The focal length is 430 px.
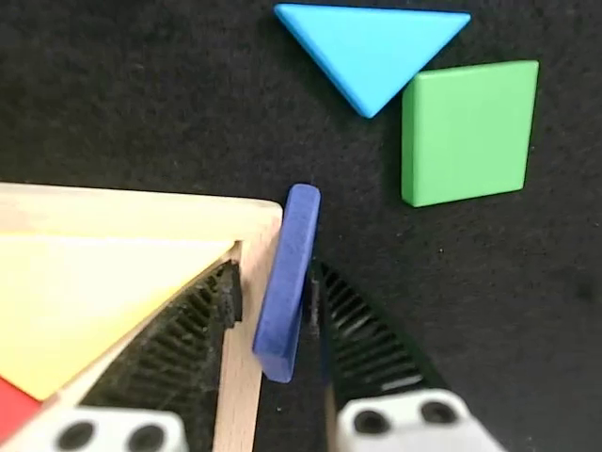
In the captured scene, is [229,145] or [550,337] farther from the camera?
[550,337]

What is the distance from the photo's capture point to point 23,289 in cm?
11.7

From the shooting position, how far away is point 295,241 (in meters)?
0.12

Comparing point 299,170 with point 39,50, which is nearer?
point 39,50

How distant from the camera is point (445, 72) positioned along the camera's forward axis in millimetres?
115

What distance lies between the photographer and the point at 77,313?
0.12m

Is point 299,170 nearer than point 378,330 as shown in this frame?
No

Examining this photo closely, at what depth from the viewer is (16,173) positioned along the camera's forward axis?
0.357 feet

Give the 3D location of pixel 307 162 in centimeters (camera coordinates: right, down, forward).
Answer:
(0.3, -1.7, 12.5)

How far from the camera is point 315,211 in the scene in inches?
4.91

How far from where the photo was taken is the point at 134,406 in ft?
0.26

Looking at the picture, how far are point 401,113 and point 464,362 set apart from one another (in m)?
0.10

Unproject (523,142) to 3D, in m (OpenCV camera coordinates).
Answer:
(0.066, -0.022, 0.125)

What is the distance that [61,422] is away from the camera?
0.07 m

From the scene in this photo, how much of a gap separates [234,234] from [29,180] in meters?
0.05

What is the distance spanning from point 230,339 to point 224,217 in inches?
1.65

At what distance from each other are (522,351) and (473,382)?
2.3 centimetres

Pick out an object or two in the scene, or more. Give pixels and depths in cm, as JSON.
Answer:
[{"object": "wooden tray", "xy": [142, 211], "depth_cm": 11.6}, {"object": "green square", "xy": [468, 133], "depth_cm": 12.1}, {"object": "yellow triangle", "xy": [85, 301], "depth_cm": 12.2}, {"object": "light blue triangle", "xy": [372, 46], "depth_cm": 11.1}]
